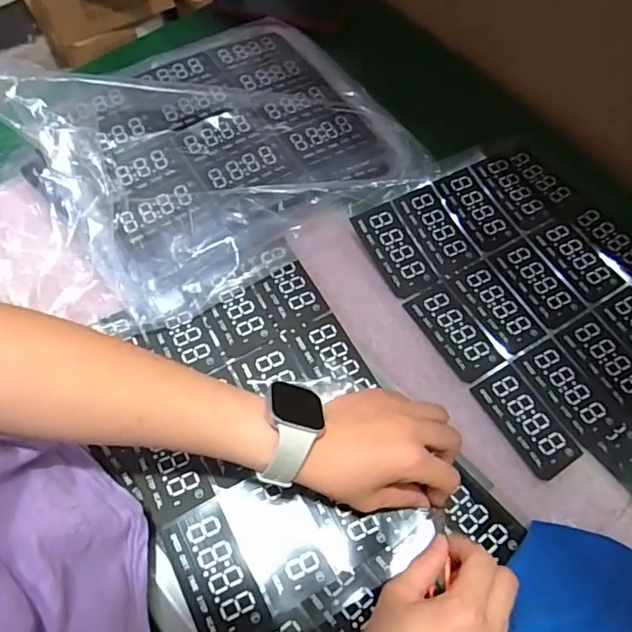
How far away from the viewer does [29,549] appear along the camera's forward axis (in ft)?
0.896

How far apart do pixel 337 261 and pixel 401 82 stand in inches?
14.42

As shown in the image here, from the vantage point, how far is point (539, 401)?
442mm

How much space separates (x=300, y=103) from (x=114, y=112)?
0.197m

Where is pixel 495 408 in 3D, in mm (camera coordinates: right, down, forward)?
(149, 77, 435)

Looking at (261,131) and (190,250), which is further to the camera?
(261,131)

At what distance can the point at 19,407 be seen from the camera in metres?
0.281

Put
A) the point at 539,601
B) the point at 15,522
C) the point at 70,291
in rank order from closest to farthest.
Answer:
the point at 15,522, the point at 539,601, the point at 70,291

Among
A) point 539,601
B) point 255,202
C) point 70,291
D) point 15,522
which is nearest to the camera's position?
point 15,522

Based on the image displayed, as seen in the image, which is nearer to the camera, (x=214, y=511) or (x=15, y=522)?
(x=15, y=522)

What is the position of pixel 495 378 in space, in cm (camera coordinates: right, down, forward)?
(15.2, 5.3, 44.6)

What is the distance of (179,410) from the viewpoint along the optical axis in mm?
316

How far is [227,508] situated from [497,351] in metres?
0.261

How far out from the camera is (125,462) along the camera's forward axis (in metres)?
0.408

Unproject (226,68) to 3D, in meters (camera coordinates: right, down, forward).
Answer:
(-0.100, -0.278, 0.588)

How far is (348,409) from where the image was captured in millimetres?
377

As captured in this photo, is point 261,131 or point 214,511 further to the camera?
point 261,131

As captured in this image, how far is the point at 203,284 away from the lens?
47.0 centimetres

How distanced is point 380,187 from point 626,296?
0.253 metres

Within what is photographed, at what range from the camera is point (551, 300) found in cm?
49.1

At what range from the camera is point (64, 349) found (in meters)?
0.291

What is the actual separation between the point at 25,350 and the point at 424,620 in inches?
10.90

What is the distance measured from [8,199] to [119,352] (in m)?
0.312
